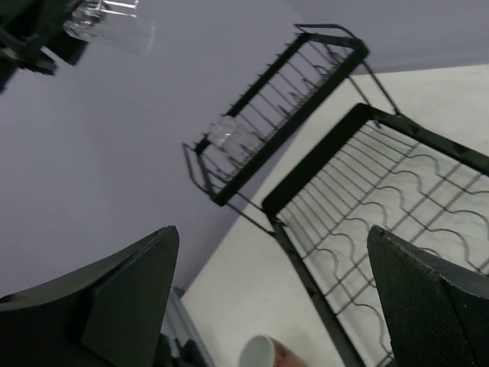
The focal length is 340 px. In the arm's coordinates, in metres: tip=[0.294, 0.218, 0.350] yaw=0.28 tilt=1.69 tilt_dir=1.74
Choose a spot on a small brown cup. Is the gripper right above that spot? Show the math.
Small brown cup: pixel (268, 365)
Spot straight below the gripper: below the image
Gap right in the image ≈ -0.249 m
Gap up in the image ≈ 0.086 m
Image right, in the arm's axes = (cos(yaw), sin(yaw)) = (cos(0.28), sin(0.28)) = (0.961, 0.276)
Image up, in the arm's axes = (-sin(yaw), cos(yaw)) = (-0.276, 0.961)
Move = gap right * image right + gap up * image up = -0.249 * (0.961, 0.276) + 0.086 * (-0.276, 0.961) = (-0.263, 0.014) m
Target = tip + move = (0.294, 0.218) + (-0.263, 0.014) = (0.031, 0.232) m
Distance to move = sqrt((-0.263)^2 + 0.014^2) = 0.263 m
Lined up (within 0.02 m)? 0.263 >= 0.02, so no
